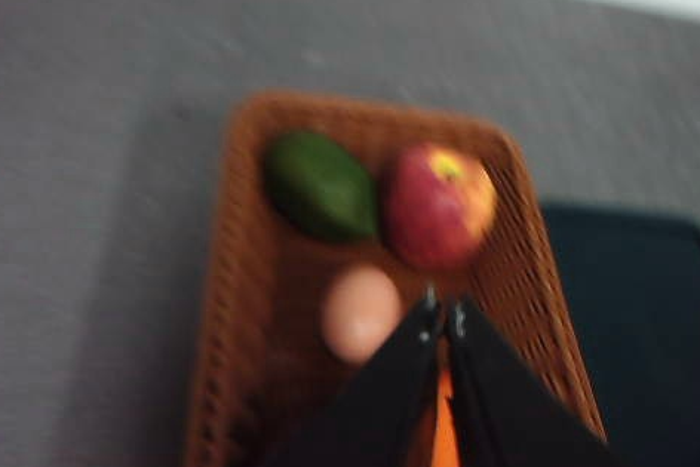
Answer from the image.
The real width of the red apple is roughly 69 millimeters.
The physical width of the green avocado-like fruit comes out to 67 millimeters.
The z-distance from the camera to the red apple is 402 millimeters.
